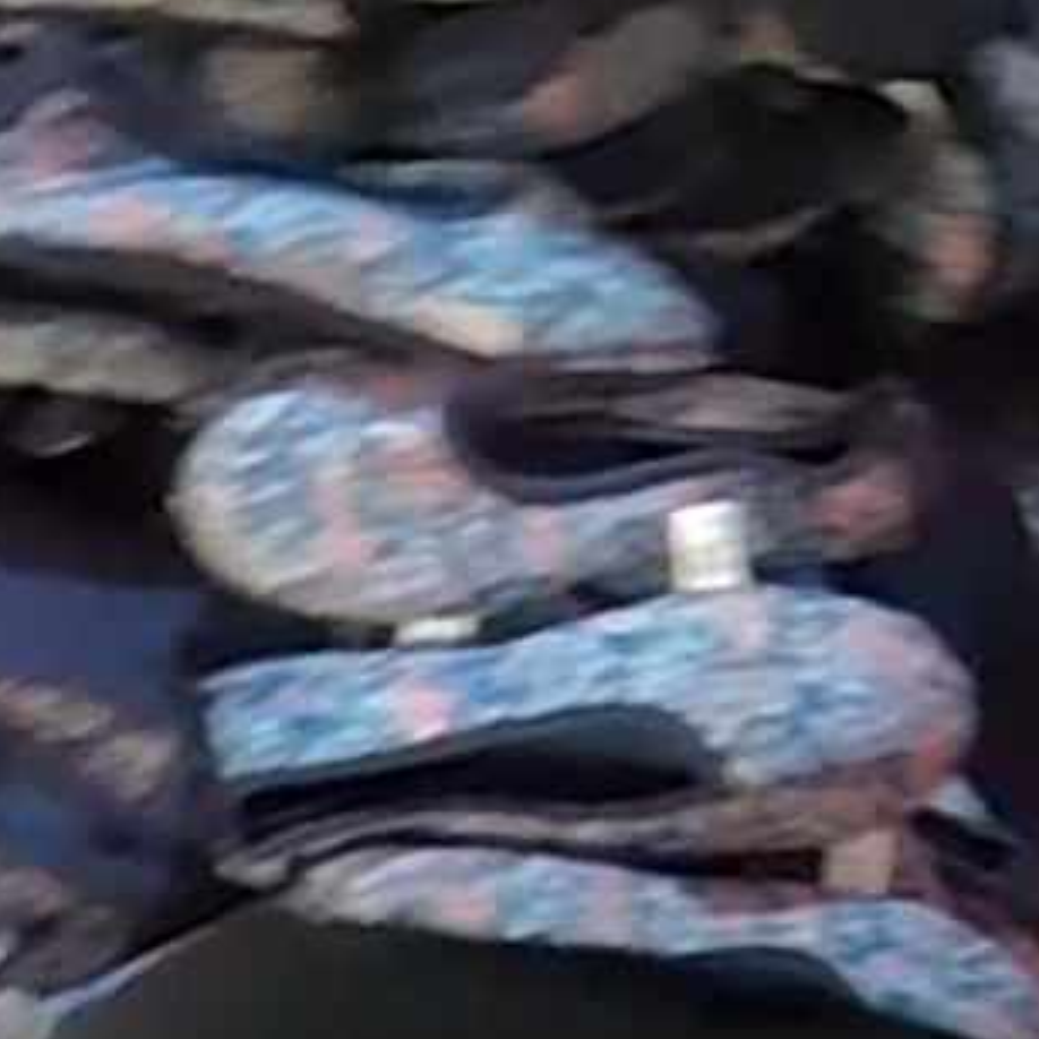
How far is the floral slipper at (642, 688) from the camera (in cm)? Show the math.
Opposite edges: (213, 756), (973, 702)
Physical size across the view ≈ 25.6 cm
Size in pixels = √((973 - 213)² + (756 - 702)²) = 762 px
Focal length ≈ 2190 px
Depth = focal length × physical size / size in pixels = 2190 × 25.6 / 762 = 73.6 cm
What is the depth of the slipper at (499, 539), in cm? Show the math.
Opposite edges: (167, 501), (912, 525)
Physical size across the view ≈ 25.9 cm
Size in pixels = √((912 - 167)² + (525 - 501)²) = 745 px
Depth = focal length × physical size / size in pixels = 2190 × 25.9 / 745 = 76.1 cm
